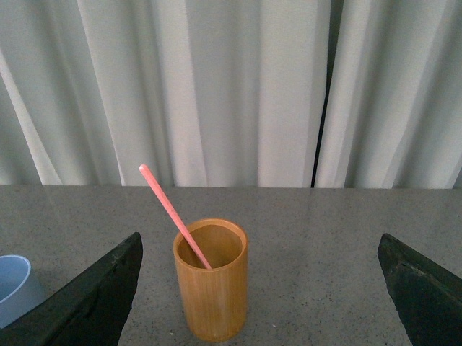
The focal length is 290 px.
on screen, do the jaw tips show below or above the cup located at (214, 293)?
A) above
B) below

A

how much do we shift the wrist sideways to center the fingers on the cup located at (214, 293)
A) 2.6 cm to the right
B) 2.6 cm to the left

B

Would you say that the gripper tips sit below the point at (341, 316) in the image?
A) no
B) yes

A

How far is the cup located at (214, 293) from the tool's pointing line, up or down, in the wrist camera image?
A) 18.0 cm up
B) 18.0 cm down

B

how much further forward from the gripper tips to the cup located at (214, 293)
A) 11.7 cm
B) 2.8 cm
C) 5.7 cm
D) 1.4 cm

A

